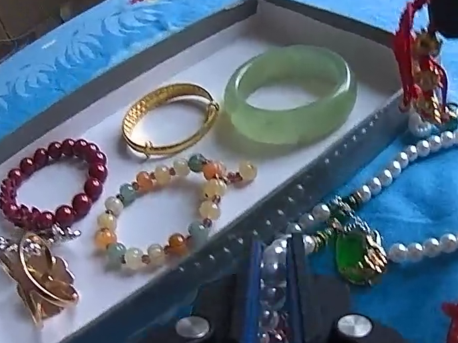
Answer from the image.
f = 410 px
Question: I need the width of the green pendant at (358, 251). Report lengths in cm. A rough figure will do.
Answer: 2 cm.

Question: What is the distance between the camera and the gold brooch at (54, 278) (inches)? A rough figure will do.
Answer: 7 in.

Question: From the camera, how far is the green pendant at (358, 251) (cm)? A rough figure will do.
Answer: 16 cm.

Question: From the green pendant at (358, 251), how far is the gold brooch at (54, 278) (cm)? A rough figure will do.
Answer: 14 cm.

